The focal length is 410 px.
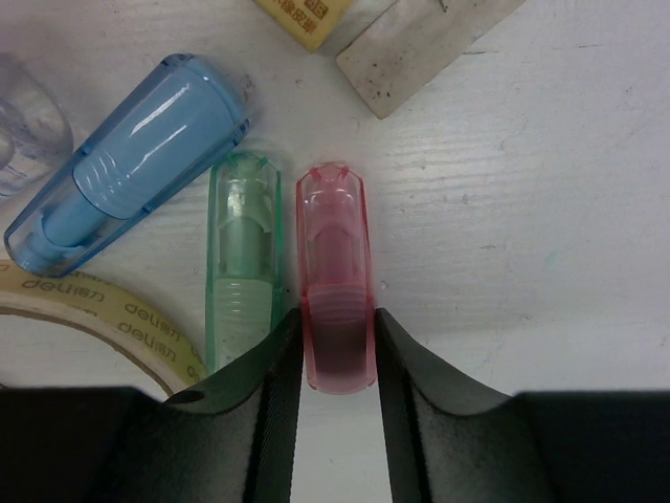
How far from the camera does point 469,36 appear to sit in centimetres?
10.4

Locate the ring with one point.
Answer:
(95, 315)

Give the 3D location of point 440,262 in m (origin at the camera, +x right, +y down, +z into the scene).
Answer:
(0.034, 0.002, 0.145)

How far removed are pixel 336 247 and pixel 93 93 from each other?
8.1 centimetres

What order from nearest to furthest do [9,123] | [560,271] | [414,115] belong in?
1. [9,123]
2. [414,115]
3. [560,271]

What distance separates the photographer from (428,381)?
81 mm

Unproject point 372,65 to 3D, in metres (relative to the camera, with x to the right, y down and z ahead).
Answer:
(0.007, -0.049, 0.105)

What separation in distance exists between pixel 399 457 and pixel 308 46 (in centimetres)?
9.6

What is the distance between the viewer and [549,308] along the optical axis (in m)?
0.158

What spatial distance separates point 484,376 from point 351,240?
9.0cm

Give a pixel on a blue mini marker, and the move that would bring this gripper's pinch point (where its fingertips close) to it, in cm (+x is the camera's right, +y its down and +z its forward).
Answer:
(137, 189), offset (-5.6, -3.7, -3.6)

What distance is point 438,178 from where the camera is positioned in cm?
13.1

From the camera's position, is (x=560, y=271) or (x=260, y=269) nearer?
(x=260, y=269)

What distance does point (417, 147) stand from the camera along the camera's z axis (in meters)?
0.126

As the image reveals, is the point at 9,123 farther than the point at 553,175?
No

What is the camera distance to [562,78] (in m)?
0.120

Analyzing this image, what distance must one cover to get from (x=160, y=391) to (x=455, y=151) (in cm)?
14.1

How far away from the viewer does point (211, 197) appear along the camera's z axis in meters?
0.123

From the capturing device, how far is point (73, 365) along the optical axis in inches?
6.06
